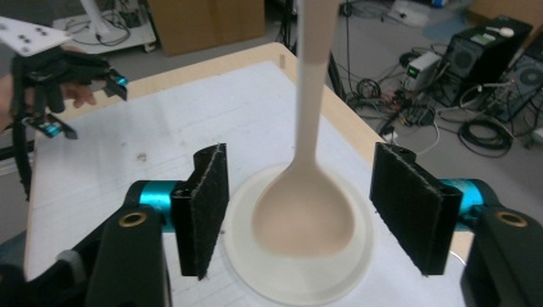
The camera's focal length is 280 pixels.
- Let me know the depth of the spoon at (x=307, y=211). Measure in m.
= 0.234
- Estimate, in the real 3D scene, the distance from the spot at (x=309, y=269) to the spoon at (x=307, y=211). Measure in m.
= 0.145
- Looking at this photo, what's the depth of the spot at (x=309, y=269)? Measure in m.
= 0.343
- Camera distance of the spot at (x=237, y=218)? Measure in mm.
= 392
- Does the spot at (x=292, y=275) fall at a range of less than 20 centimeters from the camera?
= No
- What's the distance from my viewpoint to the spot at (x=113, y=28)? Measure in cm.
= 200.2
